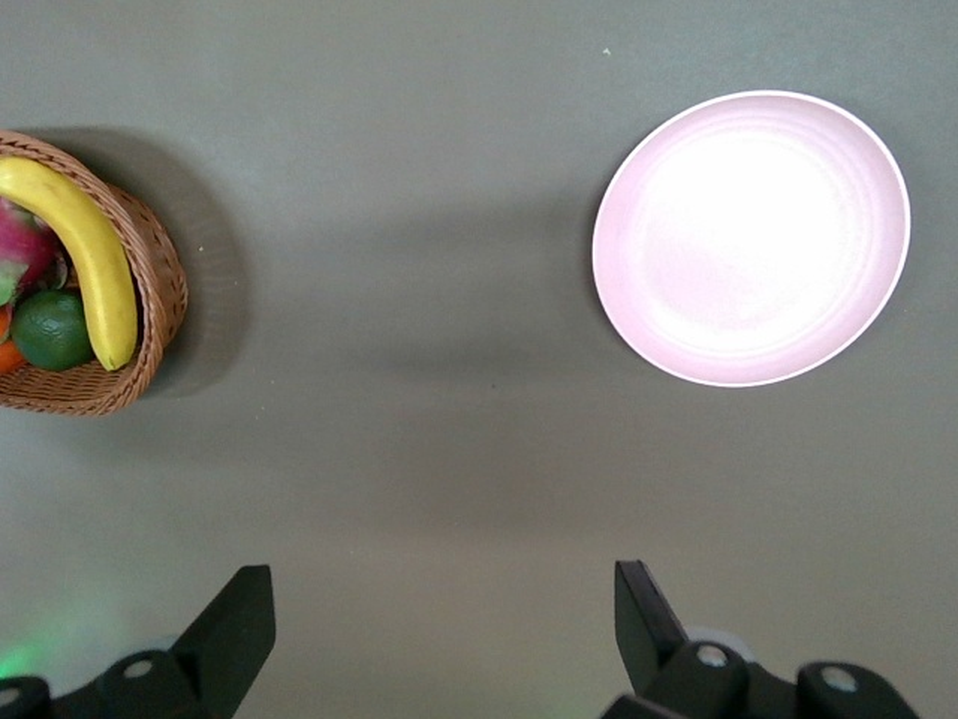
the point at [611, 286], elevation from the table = 1.6 cm.
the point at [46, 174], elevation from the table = 6.8 cm.
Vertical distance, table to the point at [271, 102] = 0.0 cm.
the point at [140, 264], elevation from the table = 6.7 cm.
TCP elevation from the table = 31.6 cm.
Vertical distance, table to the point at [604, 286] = 1.8 cm.
